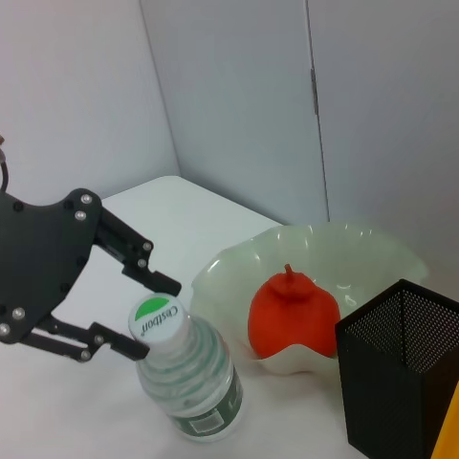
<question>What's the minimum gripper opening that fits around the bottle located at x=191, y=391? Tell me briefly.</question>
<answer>Around 7cm, I'd say.</answer>
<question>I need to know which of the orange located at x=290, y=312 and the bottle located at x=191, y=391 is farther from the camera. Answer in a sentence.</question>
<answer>The orange is further.</answer>
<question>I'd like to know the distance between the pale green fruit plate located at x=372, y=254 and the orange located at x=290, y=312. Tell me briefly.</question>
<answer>Best guess: 13cm.</answer>
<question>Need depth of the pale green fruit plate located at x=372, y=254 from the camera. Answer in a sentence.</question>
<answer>The pale green fruit plate located at x=372, y=254 sits about 58cm away.</answer>
